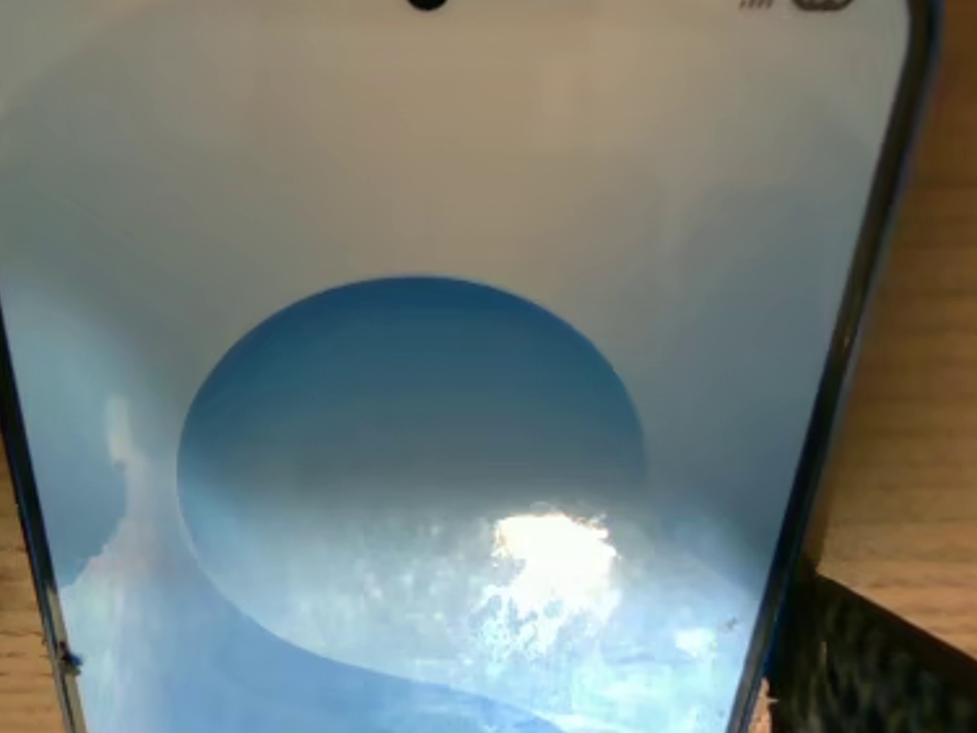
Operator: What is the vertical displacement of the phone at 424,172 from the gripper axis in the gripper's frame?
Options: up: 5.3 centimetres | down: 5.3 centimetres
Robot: up: 5.3 centimetres
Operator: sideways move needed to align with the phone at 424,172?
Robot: Right: 0.5 centimetres.
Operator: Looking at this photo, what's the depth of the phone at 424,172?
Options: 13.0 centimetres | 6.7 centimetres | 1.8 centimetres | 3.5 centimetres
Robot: 6.7 centimetres
